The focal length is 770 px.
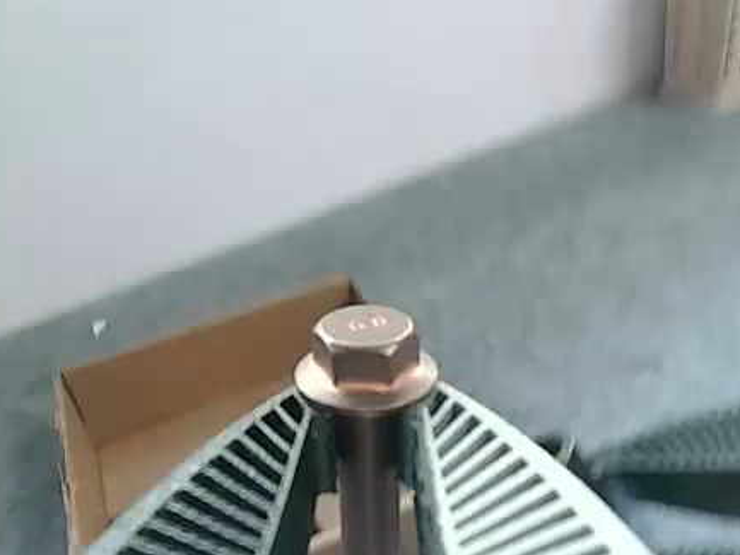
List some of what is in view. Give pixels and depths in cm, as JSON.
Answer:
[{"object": "bolt", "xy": [368, 357], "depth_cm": 11.7}]

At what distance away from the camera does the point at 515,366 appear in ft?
1.371

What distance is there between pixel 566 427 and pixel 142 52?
1.048ft

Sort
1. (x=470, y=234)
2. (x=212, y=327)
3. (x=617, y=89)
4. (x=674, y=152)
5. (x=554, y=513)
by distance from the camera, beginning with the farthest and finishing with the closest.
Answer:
(x=617, y=89), (x=674, y=152), (x=470, y=234), (x=212, y=327), (x=554, y=513)

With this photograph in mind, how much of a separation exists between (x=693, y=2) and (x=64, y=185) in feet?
1.576

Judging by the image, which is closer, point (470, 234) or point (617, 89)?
point (470, 234)

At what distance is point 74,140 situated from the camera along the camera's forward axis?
0.463 meters

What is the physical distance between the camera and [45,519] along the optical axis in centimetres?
37.3

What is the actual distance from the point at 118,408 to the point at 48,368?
9.4 cm

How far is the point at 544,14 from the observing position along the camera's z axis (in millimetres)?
577

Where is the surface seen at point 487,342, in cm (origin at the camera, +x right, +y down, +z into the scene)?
(6.7, 3.7, 43.6)

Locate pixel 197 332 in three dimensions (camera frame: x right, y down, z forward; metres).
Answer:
(-0.087, 0.028, 0.392)

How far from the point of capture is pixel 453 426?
110 millimetres

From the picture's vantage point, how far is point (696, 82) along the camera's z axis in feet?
2.058

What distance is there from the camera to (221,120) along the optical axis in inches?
19.65

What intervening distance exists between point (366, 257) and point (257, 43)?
154 millimetres

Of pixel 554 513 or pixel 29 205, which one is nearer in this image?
pixel 554 513

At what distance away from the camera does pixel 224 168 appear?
0.515 metres
